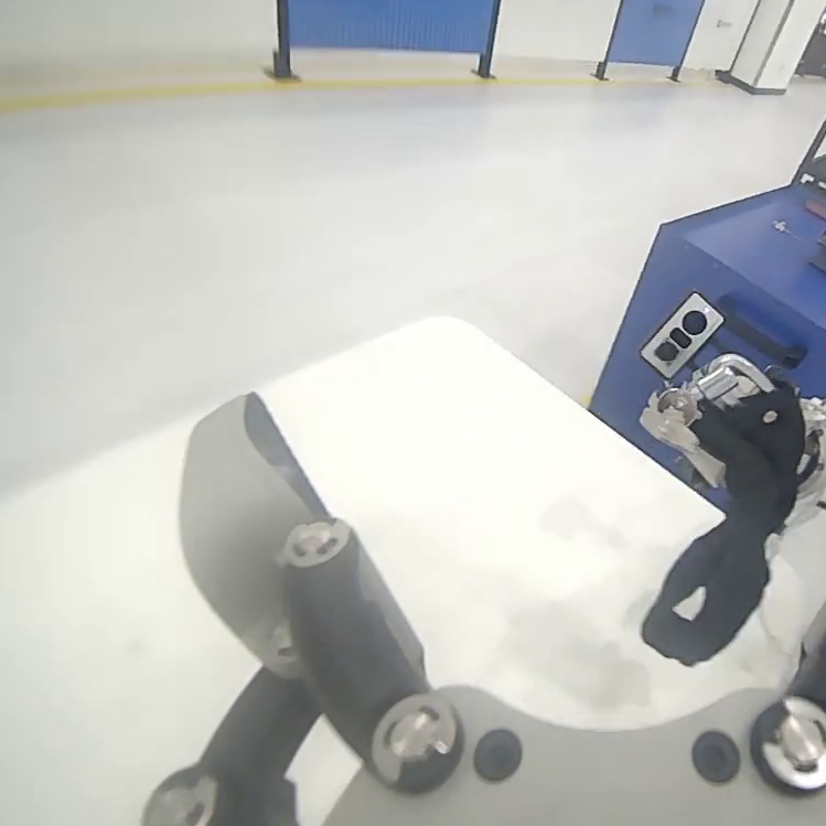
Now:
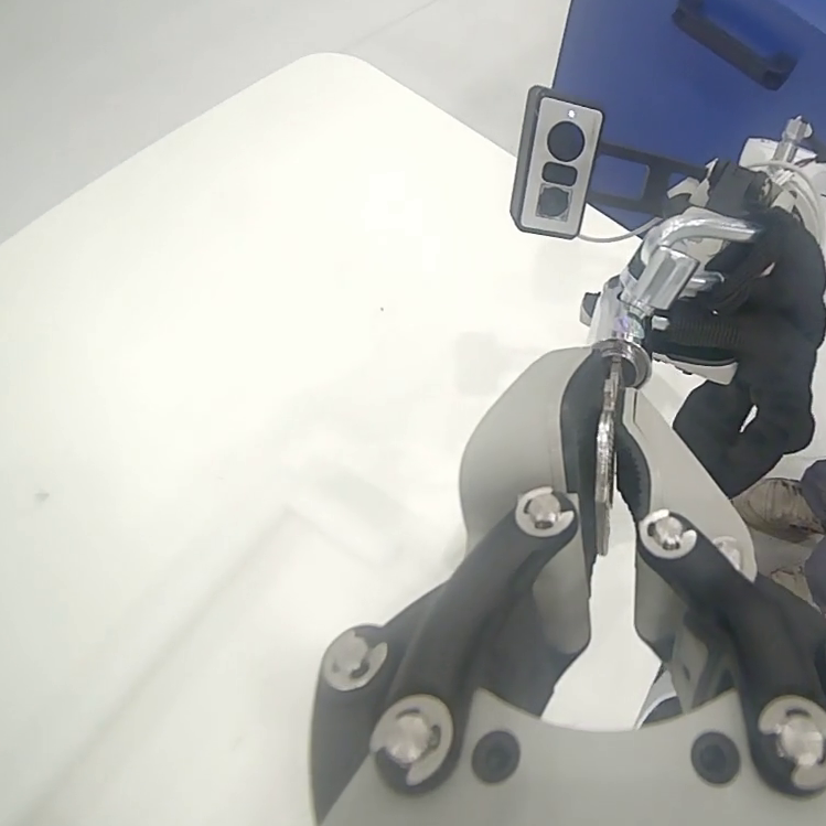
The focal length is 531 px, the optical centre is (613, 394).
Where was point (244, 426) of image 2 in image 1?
hidden
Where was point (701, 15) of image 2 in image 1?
[734, 314]
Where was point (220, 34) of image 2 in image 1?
[344, 277]
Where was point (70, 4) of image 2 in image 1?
[229, 238]
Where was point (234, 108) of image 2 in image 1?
[371, 349]
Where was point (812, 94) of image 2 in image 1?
[820, 374]
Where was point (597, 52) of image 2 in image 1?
[650, 330]
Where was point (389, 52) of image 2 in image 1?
[475, 304]
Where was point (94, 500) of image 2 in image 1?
[183, 657]
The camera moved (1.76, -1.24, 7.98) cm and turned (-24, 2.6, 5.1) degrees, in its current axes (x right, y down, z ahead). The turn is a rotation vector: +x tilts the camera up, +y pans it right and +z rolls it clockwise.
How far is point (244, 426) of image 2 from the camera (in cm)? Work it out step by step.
Match in image 1: hidden, so can't triangulate
Depth: about 37.1 cm
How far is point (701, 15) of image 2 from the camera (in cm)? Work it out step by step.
Match in image 1: (734, 314)
Lens distortion: too large to triangulate
Depth: about 54.6 cm
